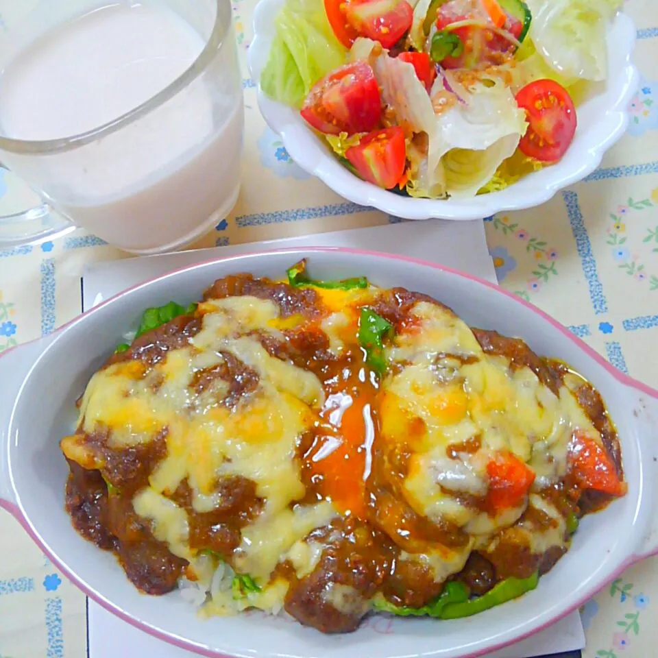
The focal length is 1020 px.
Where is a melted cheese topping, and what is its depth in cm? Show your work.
Position in the image: (296, 406)
Edges: (62, 443), (596, 435)
Span in pixels = sqrt((596 - 62)**2 + (443 - 435)**2) = 534 px
Real span ~ 16.0 cm
Distance = focal length * real span / span in pixels = 1020 * 16.0 / 534 = 30.6 cm
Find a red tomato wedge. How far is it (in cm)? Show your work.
Position in the image: (547, 120)
Edges: (545, 79), (549, 162)
Span in pixels = sqrt((549 - 545)**2 + (162 - 79)**2) = 83 px
Real span ~ 2.9 cm
Distance = focal length * real span / span in pixels = 1020 * 2.9 / 83 = 35.6 cm
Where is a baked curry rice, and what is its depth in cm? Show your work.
Position in the image: (336, 454)
Edges: (61, 442), (620, 467)
Span in pixels = sqrt((620 - 61)**2 + (467 - 442)**2) = 560 px
Real span ~ 16.8 cm
Distance = focal length * real span / span in pixels = 1020 * 16.8 / 560 = 30.6 cm
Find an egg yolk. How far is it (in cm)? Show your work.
Position in the image: (347, 443)
Edges: (340, 511), (355, 370)
Span in pixels = sqrt((355 - 340)**2 + (511 - 370)**2) = 142 px
Real span ~ 4.3 cm
Distance = focal length * real span / span in pixels = 1020 * 4.3 / 142 = 30.9 cm
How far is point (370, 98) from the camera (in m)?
0.357
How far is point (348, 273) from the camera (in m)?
0.340
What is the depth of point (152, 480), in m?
0.303
